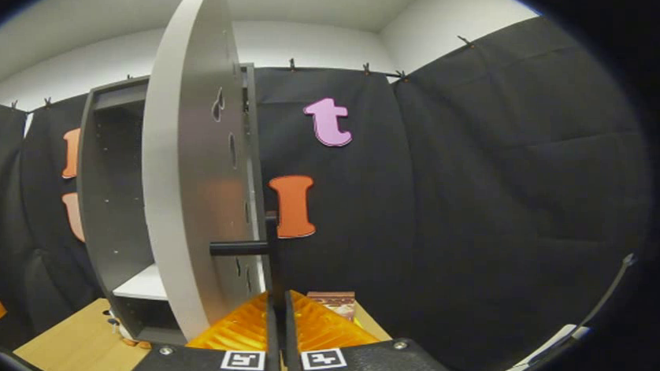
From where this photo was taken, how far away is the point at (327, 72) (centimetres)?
80.2 cm.
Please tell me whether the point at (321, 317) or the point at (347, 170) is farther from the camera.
The point at (347, 170).
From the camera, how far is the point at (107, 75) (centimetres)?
81.7 cm.
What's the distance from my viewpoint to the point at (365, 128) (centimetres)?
80.7 cm.
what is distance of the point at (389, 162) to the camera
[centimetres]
83.0 cm.
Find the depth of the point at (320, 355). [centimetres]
6.0 cm.
